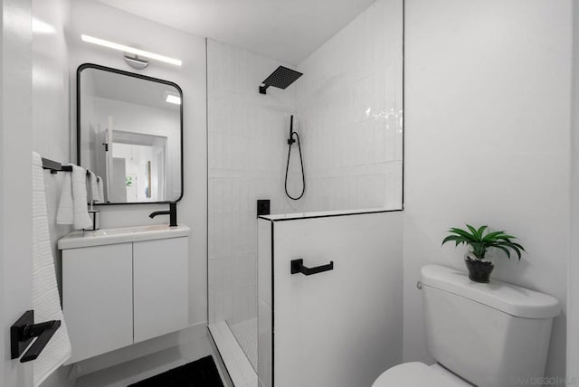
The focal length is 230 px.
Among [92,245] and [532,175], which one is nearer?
[532,175]

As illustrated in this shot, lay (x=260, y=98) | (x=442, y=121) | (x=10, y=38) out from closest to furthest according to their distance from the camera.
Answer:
(x=10, y=38)
(x=442, y=121)
(x=260, y=98)

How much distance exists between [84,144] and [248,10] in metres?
1.36

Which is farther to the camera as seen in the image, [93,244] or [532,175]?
[93,244]

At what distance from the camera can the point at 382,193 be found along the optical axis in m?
1.45

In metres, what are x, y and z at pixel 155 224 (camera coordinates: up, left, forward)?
(-0.23, 0.98, 1.70)

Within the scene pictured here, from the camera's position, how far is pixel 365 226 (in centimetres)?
117

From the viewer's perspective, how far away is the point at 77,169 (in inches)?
45.1

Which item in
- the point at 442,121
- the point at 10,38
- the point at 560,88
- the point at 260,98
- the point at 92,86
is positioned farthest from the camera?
the point at 260,98

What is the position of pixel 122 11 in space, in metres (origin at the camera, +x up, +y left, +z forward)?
(1.23, 1.13, 1.59)

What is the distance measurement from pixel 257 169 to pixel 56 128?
1.26 metres

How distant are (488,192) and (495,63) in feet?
1.80

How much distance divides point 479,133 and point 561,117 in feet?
0.81

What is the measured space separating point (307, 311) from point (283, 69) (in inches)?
59.7

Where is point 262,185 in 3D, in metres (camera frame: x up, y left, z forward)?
(0.07, 0.24, 2.10)

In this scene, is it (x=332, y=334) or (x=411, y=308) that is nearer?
(x=332, y=334)

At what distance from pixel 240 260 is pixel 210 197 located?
1.94 feet

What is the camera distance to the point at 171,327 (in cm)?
145

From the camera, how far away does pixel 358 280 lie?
1154mm

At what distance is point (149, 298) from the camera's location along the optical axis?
1377mm

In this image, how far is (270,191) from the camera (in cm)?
214

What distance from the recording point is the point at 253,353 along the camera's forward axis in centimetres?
155

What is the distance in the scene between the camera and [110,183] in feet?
5.12
